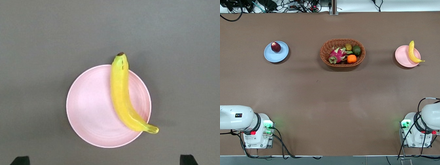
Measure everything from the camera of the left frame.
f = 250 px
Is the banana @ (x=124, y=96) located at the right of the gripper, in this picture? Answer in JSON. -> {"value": true}
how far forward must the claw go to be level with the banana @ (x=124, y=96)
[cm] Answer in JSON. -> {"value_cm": 39.9}
